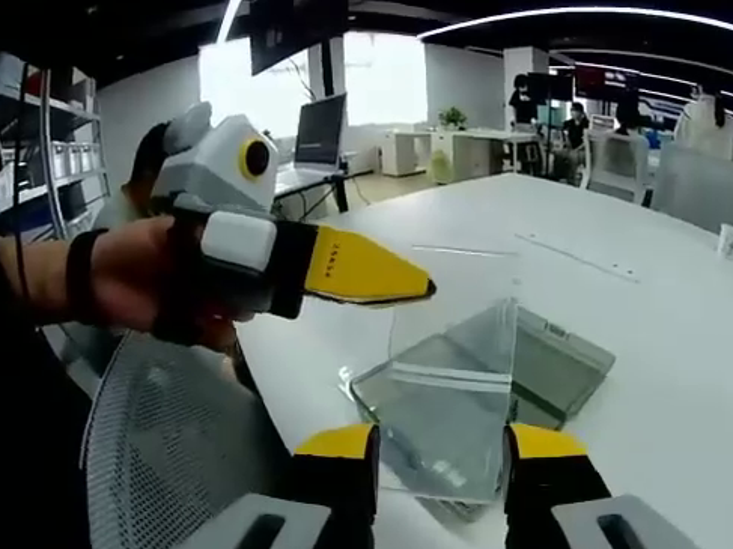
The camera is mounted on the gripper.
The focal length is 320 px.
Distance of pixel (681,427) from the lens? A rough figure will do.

approx. 17 centimetres

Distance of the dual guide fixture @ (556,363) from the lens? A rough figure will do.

approx. 29 centimetres

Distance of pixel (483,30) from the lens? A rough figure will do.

approx. 403 centimetres

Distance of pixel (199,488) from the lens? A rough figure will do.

approx. 18 centimetres

